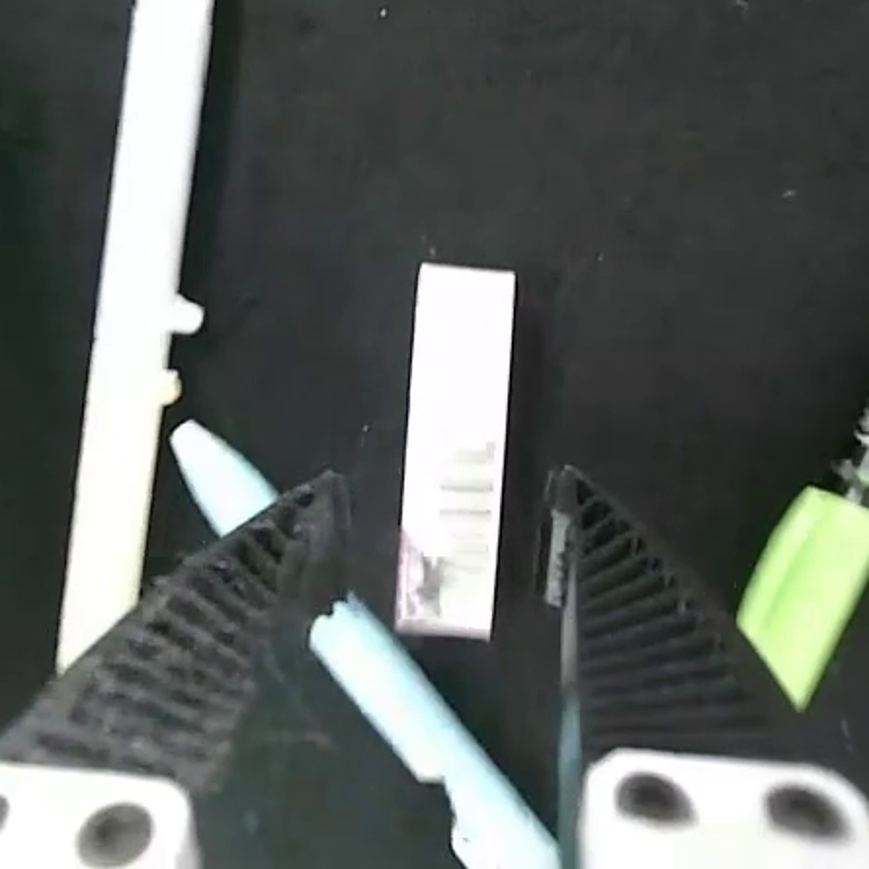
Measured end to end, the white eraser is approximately 7 cm.
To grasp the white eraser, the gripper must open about 2 cm.
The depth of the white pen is 16 cm.
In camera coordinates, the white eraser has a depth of 16 cm.
